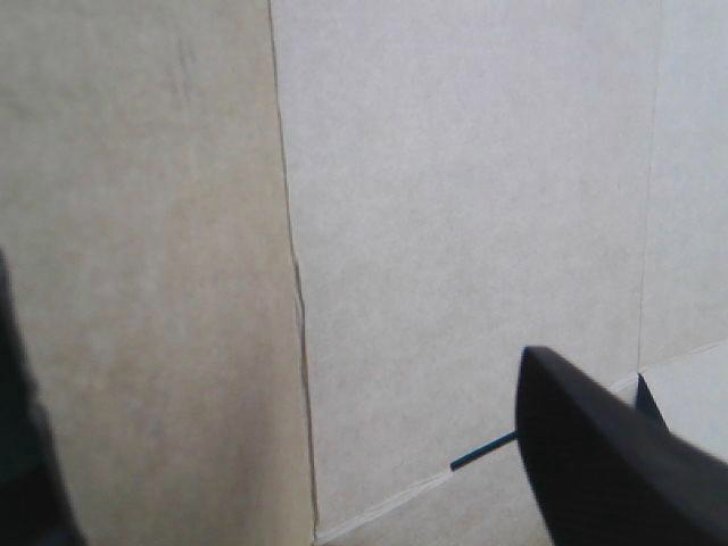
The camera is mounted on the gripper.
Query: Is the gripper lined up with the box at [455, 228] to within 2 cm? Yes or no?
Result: No.
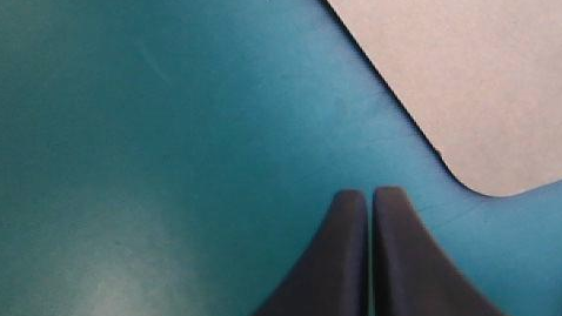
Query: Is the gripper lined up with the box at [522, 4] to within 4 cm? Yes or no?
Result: No.
